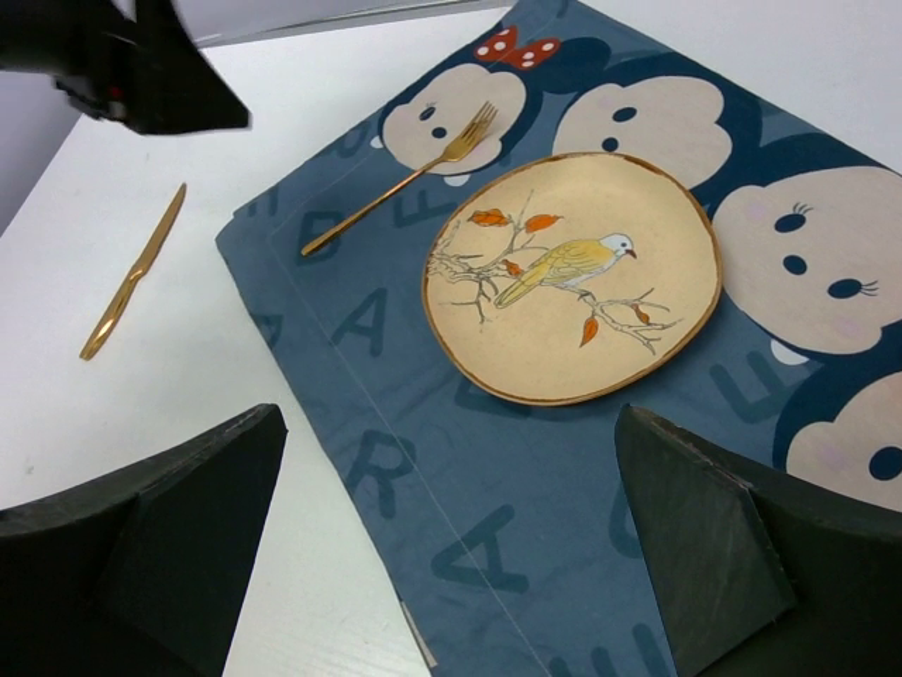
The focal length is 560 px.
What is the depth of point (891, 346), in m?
0.310
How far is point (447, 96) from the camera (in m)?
0.530
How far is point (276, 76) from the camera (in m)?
0.654
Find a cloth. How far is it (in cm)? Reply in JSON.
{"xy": [381, 353], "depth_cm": 42.4}
